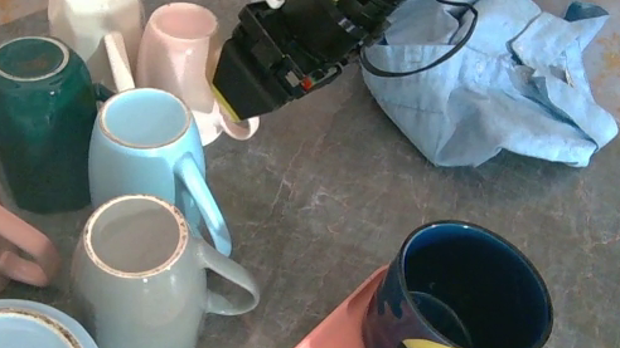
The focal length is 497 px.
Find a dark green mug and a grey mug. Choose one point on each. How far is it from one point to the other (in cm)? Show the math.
Dark green mug: pixel (36, 113), depth ≈ 30.7 cm
Grey mug: pixel (137, 278), depth ≈ 23.6 cm
Difference across the image ≈ 12.0 cm
Depth difference = 30.7 − 23.6 = 7.1 cm
Straight-line distance = √(difference across the image² + depth difference²) = √(12.0² + 7.1²) = 13.9 cm
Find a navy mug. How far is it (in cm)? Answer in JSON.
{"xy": [463, 303], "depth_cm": 33.9}
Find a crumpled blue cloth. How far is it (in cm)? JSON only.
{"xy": [488, 90], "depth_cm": 46.9}
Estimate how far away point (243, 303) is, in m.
0.324
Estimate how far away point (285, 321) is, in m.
0.344
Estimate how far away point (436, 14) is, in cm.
46.9
